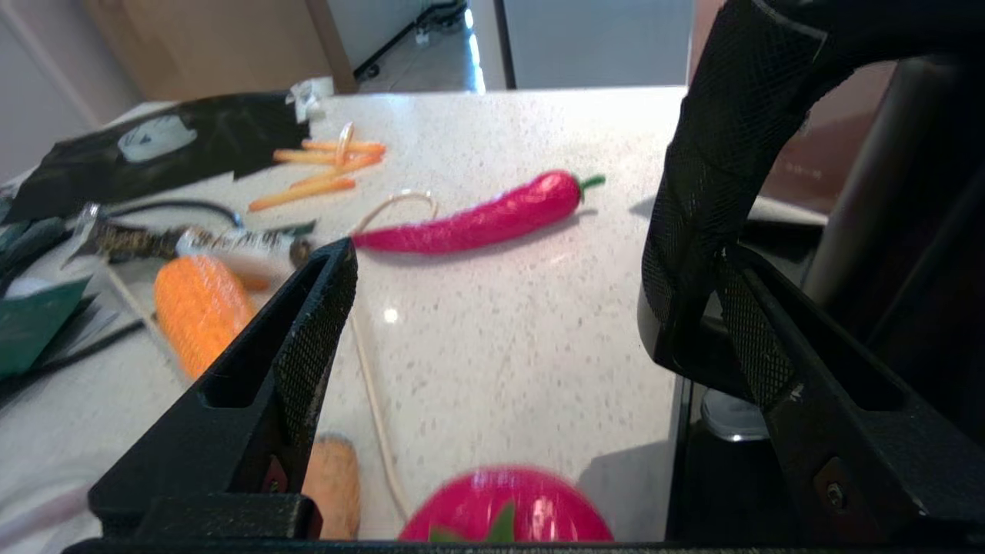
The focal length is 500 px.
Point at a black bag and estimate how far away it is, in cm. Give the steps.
Position in the image: (166, 145)
Endpoints: (23, 182), (296, 121)
Size in pixels = sqrt((296 - 23)**2 + (182 - 121)**2) = 280 px
True size ~ 28.9 cm
Distance = focal length * true size / size in pixels = 500 * 28.9 / 280 = 51.6 cm
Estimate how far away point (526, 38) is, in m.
1.65
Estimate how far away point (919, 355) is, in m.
0.14
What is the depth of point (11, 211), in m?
0.47
